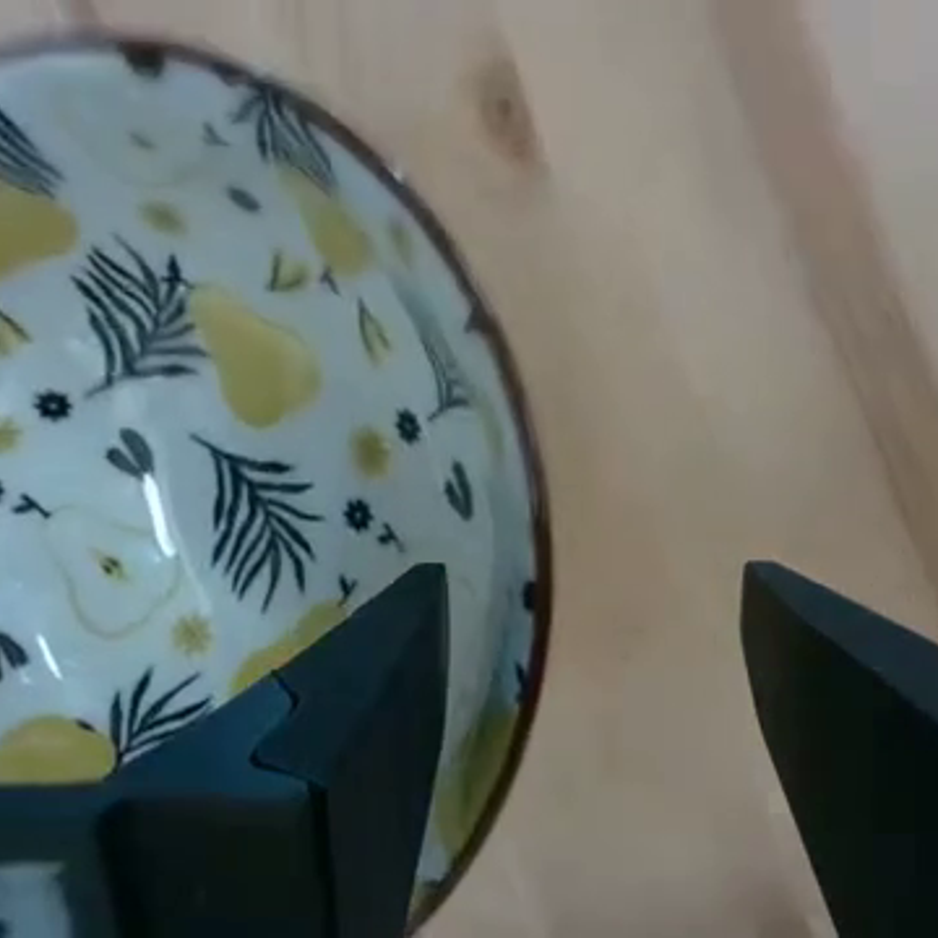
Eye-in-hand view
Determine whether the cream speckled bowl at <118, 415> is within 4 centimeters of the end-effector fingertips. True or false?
False.
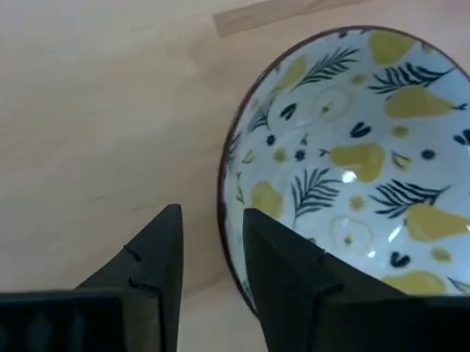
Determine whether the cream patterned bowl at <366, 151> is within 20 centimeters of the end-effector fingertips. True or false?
True.
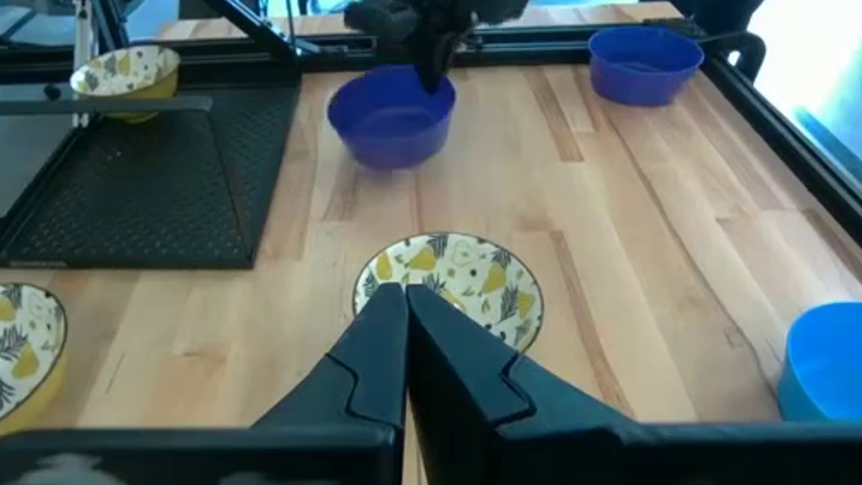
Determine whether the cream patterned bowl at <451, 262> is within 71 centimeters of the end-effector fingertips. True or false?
True.
